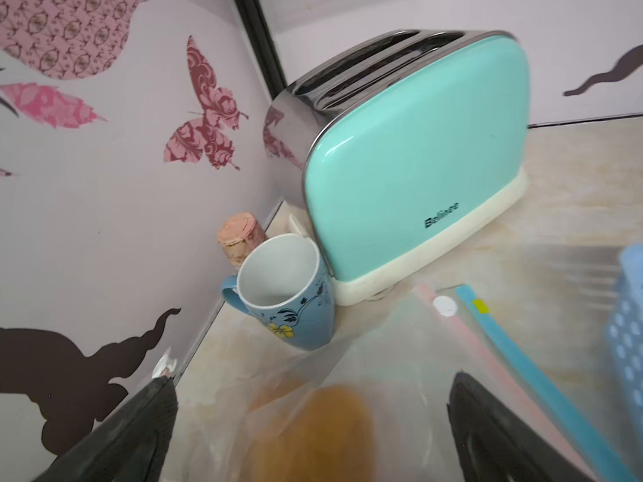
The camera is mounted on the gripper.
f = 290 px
Prompt: Could you check if point (617, 452) is closer to the camera than 40 cm? (yes/no)
Response: yes

Prompt: Could you check if point (61, 113) is closer to the camera than 60 cm? (yes/no)
Response: yes

Prompt: Could you check if point (314, 176) is closer to the camera than 32 cm? (yes/no)
Response: yes

Prompt: Could you check if point (604, 426) is closer to the camera than 40 cm? (yes/no)
Response: yes

Prompt: Could you check if point (28, 164) is closer to the camera than 11 cm? (yes/no)
Response: no

Prompt: Could you check if point (594, 310) is closer to the camera than 10 cm? (yes/no)
Response: no

Prompt: Camera-to-point (247, 372) range (centimetres)? Digits only.
Response: 31.4

